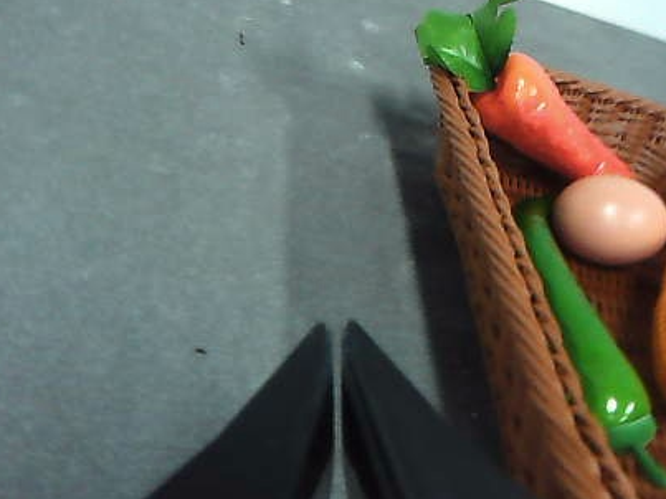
Move the end effector until it points at the green pepper near [613, 392] — how far in each direction, sideways and vertical in inches?
Answer:
right: 3.7 and down: 3.8
The gripper must shift which way to line up with the tan egg, left or right?
Answer:
right
How far do I shift left or right to line up with the red-orange carrot in inches?
Answer:
right: 3.7
